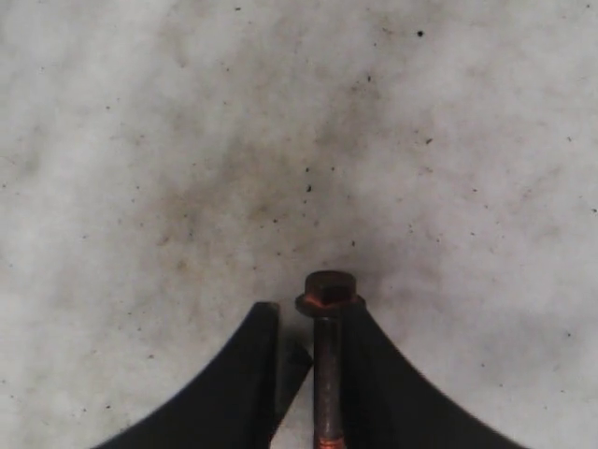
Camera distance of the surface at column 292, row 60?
14.1 centimetres.
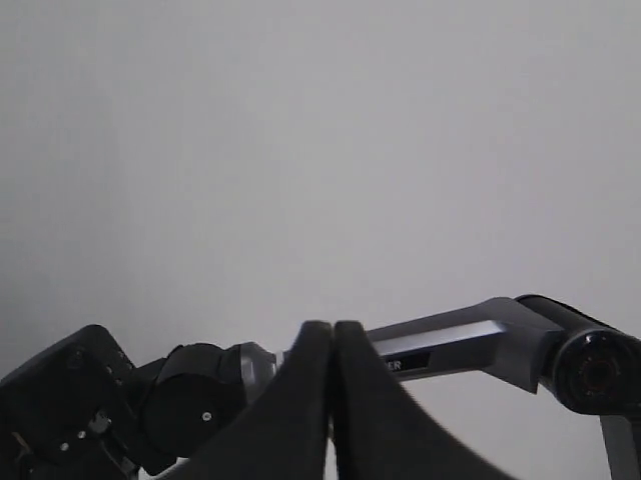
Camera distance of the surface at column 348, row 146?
62.6 centimetres.
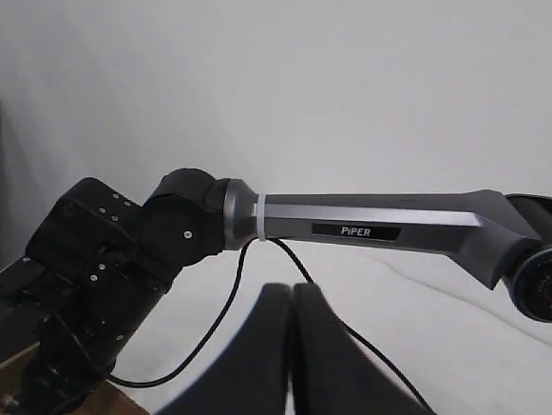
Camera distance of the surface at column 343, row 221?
32.7 centimetres.
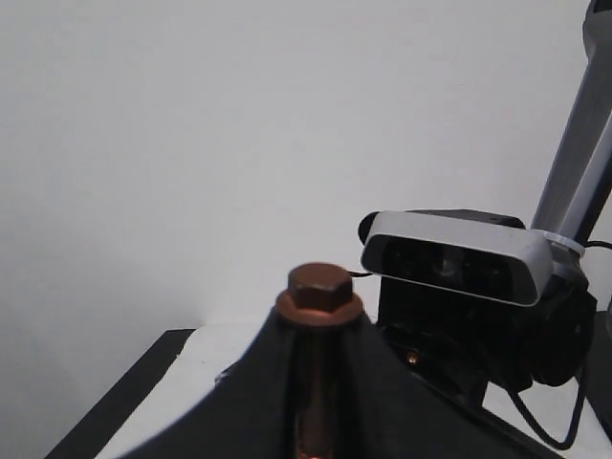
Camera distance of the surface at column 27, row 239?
85.7 centimetres.
